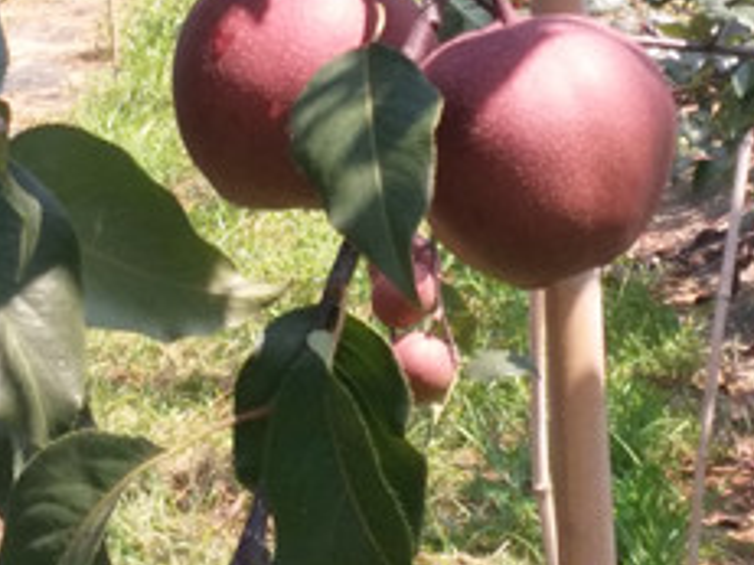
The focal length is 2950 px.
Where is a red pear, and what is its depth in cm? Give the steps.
Pixel: (546, 148)
Edge pixels: (514, 282), (579, 17)
Apparent span = sqrt((579 - 514)**2 + (282 - 17)**2) = 273 px
Physical span ~ 8.1 cm
Distance from the camera = focal length * physical span / apparent span = 2950 * 8.1 / 273 = 87.5 cm
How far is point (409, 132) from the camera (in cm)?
81.9
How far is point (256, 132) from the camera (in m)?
0.898
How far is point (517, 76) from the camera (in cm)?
87.4
